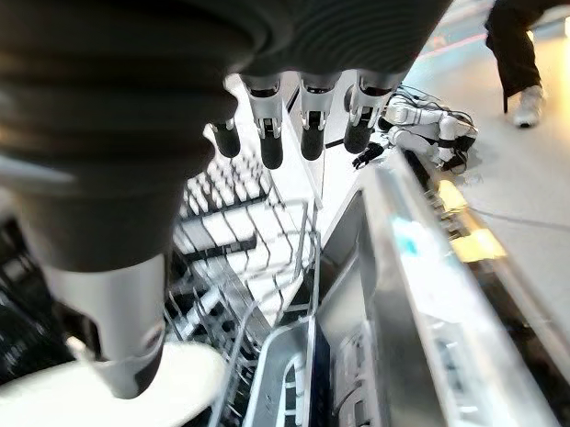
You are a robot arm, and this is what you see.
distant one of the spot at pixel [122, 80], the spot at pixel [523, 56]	spot at pixel [523, 56]
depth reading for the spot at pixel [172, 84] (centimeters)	5.0
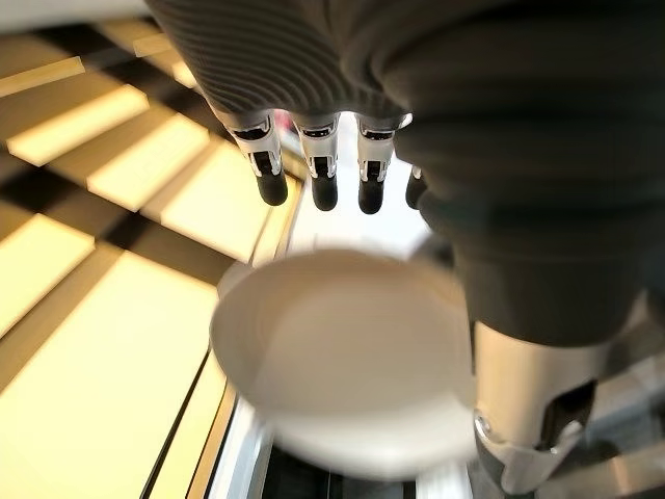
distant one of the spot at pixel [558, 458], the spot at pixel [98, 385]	spot at pixel [98, 385]
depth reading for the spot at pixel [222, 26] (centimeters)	6.8
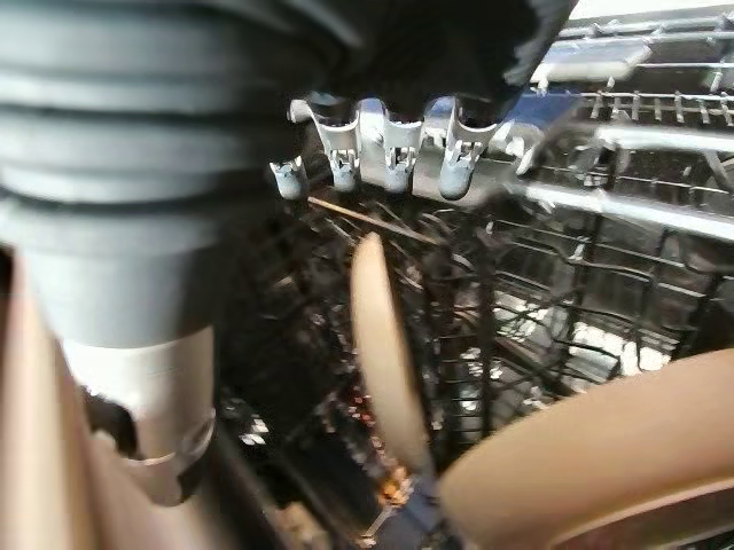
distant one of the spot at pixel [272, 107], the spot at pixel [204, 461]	spot at pixel [204, 461]
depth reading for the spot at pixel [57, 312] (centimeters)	6.7
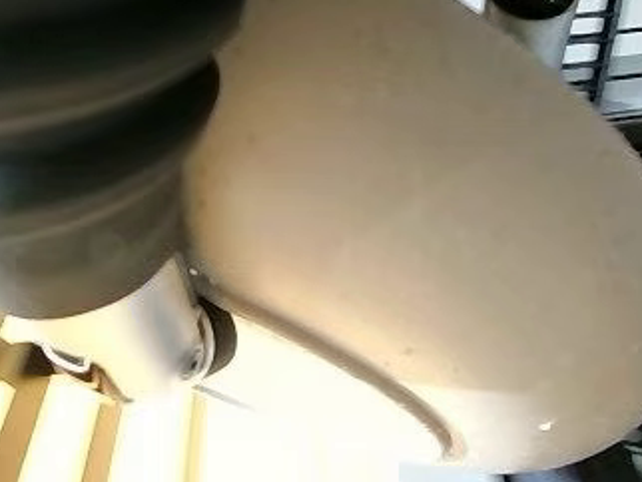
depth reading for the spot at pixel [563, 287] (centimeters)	11.1
